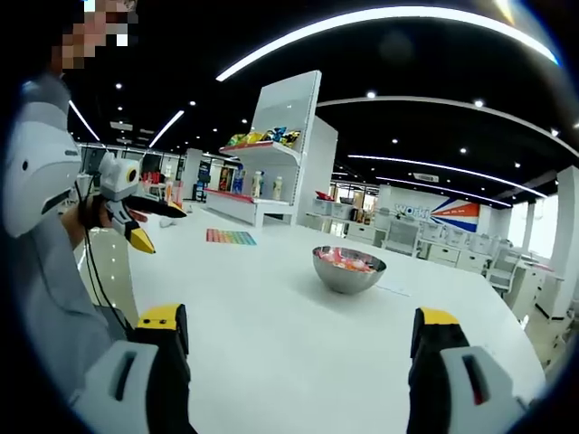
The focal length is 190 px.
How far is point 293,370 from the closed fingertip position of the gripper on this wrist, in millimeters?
167

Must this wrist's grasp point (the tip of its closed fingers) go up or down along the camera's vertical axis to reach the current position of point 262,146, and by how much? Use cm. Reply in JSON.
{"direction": "up", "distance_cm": 52.2}

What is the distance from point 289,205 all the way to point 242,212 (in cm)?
34.9

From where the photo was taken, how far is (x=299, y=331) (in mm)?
290

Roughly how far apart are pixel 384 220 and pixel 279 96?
1893mm

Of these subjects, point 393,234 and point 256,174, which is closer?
point 256,174

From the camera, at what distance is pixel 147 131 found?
4740mm

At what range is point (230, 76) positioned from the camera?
6.741ft

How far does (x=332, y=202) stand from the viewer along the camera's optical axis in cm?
291.6

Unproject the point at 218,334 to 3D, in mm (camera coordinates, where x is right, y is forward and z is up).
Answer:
(-123, 238, -181)

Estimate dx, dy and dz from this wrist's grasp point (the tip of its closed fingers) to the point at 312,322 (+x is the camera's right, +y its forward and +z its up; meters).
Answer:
(0.017, 0.193, -0.142)

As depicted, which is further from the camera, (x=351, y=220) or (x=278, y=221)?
(x=351, y=220)

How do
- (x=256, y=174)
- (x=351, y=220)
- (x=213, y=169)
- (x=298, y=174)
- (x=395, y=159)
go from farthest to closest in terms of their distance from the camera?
(x=213, y=169)
(x=395, y=159)
(x=351, y=220)
(x=298, y=174)
(x=256, y=174)

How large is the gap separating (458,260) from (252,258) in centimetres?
234.5

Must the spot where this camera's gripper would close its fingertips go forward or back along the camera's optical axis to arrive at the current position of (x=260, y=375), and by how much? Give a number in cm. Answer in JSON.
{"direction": "forward", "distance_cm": 4.9}

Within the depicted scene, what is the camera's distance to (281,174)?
1418mm

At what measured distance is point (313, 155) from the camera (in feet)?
10.80

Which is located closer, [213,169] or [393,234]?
[393,234]

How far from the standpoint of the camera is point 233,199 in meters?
1.26

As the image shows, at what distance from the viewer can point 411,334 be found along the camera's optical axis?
283mm

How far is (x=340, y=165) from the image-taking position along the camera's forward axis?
5.59m

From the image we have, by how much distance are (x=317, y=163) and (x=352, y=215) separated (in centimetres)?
125.4

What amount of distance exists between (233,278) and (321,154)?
3.39 metres

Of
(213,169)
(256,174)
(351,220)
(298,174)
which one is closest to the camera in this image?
(256,174)

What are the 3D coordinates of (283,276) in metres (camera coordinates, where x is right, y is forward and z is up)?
(-0.039, 0.514, -0.163)

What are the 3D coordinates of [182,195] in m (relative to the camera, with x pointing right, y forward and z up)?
(-0.669, 0.958, 0.129)

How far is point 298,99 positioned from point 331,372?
1688mm
